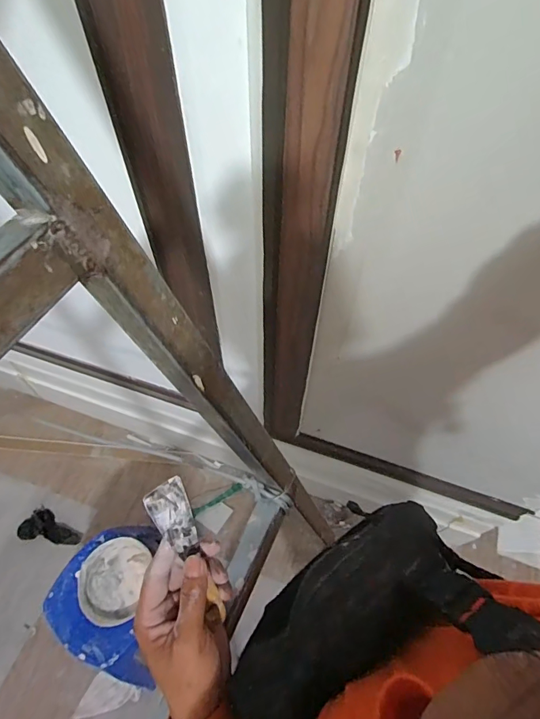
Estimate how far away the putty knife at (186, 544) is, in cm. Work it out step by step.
Edge pixels: (170, 478), (223, 621)
Real span across the view ≈ 14.1 cm
Span in pixels = √((223 − 170)² + (621 − 478)²) = 153 px
Focal length ≈ 430 px
Depth = focal length × real span / span in pixels = 430 × 14.1 / 153 = 39.6 cm
